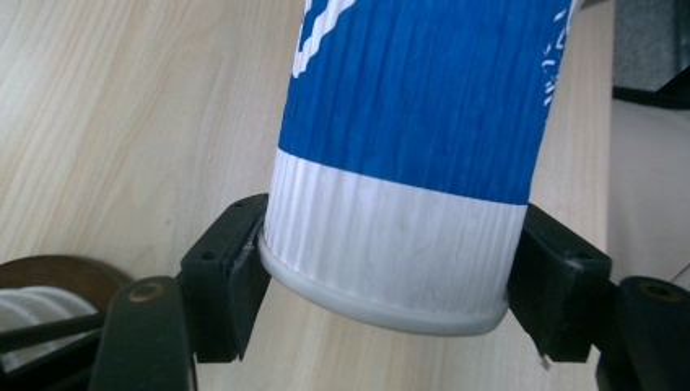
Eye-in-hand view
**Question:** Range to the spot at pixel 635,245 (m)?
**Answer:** 0.286 m

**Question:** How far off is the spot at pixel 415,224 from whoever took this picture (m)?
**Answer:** 0.065 m

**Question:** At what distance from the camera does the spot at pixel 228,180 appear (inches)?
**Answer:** 7.5 in

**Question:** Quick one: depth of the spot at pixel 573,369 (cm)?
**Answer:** 17.6 cm

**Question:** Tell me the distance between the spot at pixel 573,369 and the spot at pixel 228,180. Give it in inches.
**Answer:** 8.0 in

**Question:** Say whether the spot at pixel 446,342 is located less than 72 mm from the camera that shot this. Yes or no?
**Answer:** No

